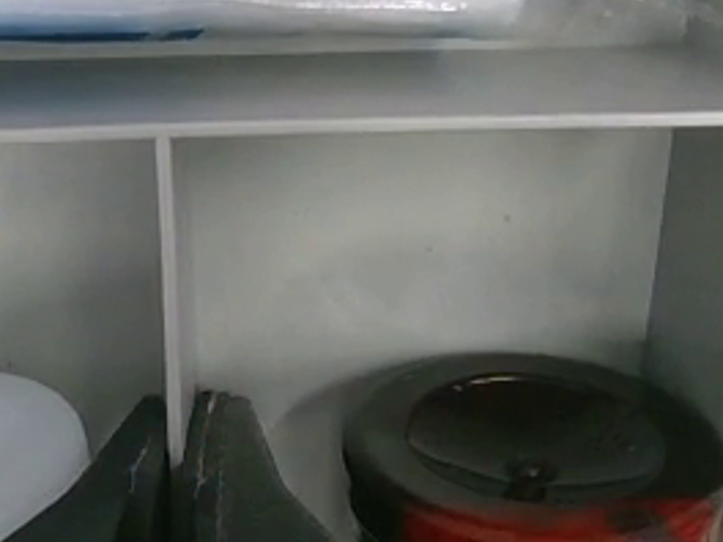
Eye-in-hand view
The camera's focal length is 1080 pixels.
What's the distance from my viewpoint to the spot at <603, 343> (inches)? Leave out the unit.

6.1

If you stretched a string from the spot at <319, 187> straight to the spot at <699, 340>, how long would it be (inches)? Leave out the unit.

2.1

Can you tell if the spot at <86, 78> is closer to the camera than the spot at <524, 335>? (yes/no)

yes

the depth at the spot at <488, 455> (inches)? Leave out the unit.

5.0

Are the camera and the spot at <149, 220> separated by more than 10 inches? (yes/no)

no

Range to the spot at <319, 187> (inches)? Leave out the unit.

5.7

What's the z-distance of the spot at <699, 340> from the camera (inches)? Leave out the unit.

5.5

Length of the straight line joining the spot at <488, 455> and the spot at <86, 78> (inches)? Leave out the unit.

2.5

